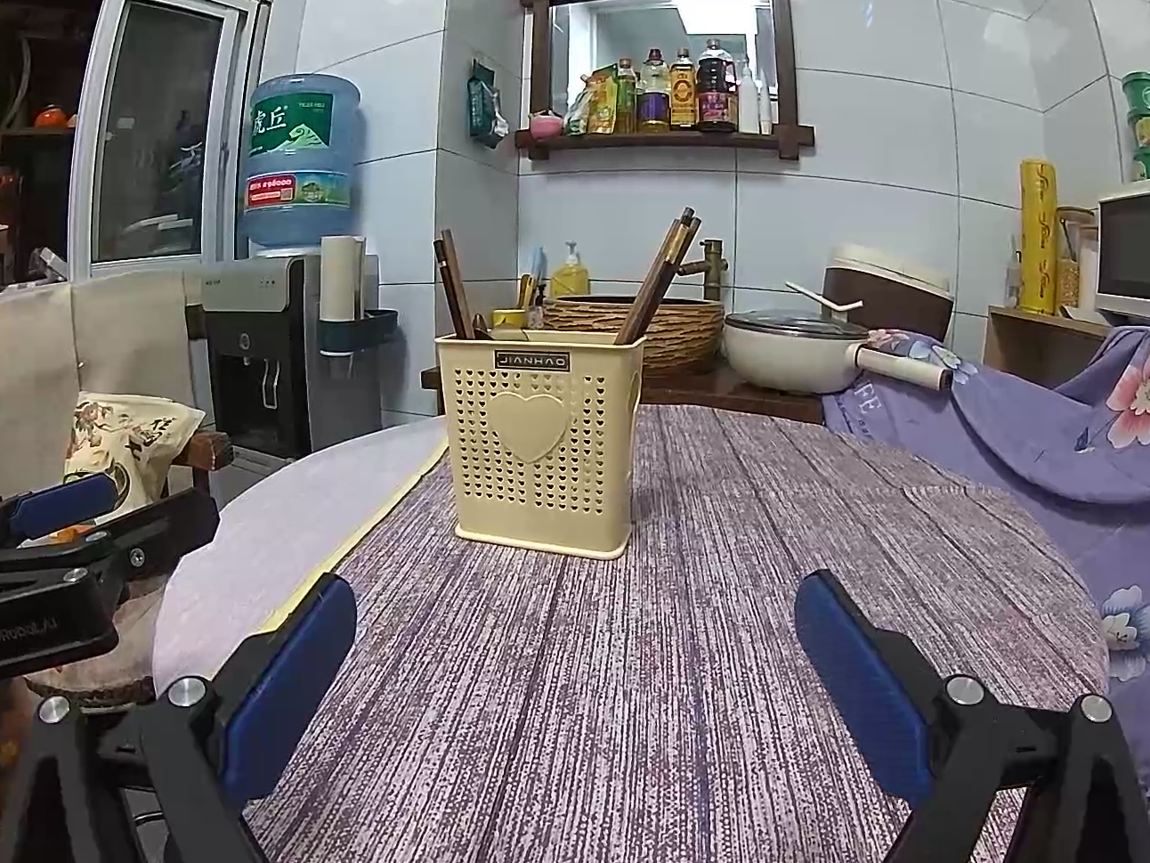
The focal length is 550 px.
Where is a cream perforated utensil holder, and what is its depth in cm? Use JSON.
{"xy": [540, 414], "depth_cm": 37.1}
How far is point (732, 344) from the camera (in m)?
0.97
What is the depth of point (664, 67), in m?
1.17
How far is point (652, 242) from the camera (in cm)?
135.5
